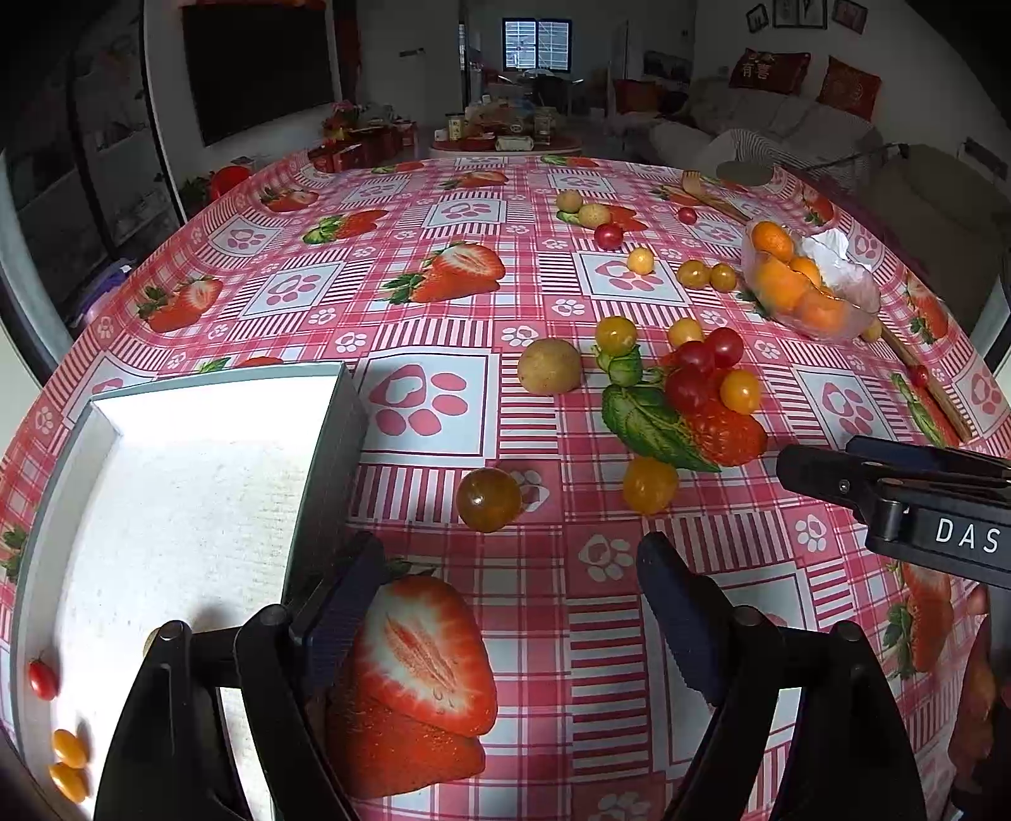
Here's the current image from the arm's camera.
Which way, right or left, should you tell someone standing in front of the camera and facing it to turn so the white box at (190, 480) is straight ahead?
Answer:
right
Should a person facing the camera turn left to look at the white box at (190, 480)?
Answer:
no
